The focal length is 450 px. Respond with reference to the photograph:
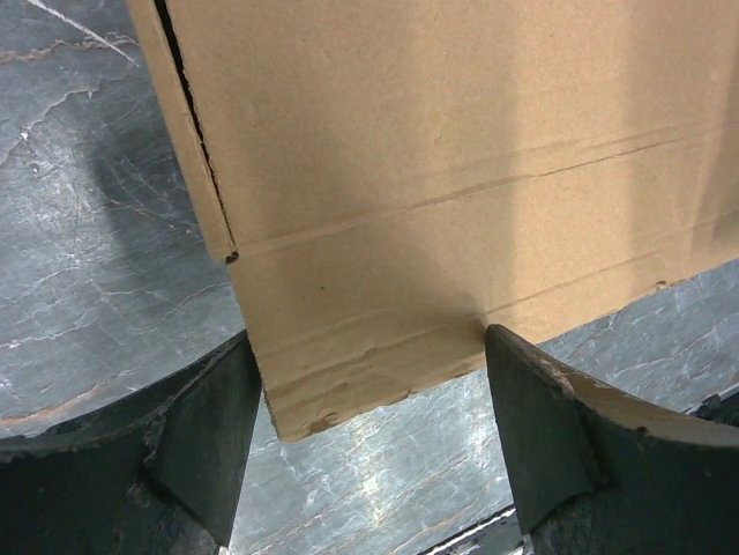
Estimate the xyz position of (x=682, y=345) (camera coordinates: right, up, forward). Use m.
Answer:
(0.227, -0.050, 0.330)

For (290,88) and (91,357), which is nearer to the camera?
(290,88)

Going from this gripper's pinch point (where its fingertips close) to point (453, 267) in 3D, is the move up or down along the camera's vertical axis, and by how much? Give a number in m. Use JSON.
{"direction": "up", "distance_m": 0.022}

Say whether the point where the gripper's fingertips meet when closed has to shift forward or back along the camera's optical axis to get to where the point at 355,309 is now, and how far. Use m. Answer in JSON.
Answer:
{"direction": "back", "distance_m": 0.026}

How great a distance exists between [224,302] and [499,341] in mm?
106

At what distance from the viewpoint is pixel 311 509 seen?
0.759 ft

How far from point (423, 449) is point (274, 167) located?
19.8 cm

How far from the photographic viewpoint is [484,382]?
0.253m

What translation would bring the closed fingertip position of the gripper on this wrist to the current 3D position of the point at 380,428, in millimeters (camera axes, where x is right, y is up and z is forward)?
(4, -59, 83)

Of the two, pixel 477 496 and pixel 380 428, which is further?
pixel 477 496

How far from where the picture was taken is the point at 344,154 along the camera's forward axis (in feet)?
0.354

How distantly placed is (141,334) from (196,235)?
43 mm

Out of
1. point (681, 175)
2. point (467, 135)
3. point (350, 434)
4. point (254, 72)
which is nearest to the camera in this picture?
point (254, 72)

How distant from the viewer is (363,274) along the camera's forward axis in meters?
0.121

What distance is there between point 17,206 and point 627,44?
0.190 meters

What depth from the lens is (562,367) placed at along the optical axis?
0.345 ft

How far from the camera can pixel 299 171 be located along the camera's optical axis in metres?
0.105

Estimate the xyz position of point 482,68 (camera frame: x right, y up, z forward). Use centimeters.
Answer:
(2.7, 5.3, 11.4)

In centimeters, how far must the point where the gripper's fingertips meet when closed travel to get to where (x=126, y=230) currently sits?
9.0

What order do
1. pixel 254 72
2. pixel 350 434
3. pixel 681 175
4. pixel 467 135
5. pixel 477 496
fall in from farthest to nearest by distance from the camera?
pixel 477 496 → pixel 350 434 → pixel 681 175 → pixel 467 135 → pixel 254 72

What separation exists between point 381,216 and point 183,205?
0.081 meters

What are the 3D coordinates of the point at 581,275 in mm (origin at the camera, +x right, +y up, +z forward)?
(71, 0, 156)

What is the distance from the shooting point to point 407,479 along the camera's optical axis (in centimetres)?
25.4

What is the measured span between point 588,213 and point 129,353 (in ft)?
0.557

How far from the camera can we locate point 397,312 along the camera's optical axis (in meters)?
0.129

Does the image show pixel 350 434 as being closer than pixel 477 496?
Yes

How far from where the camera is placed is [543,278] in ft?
0.486
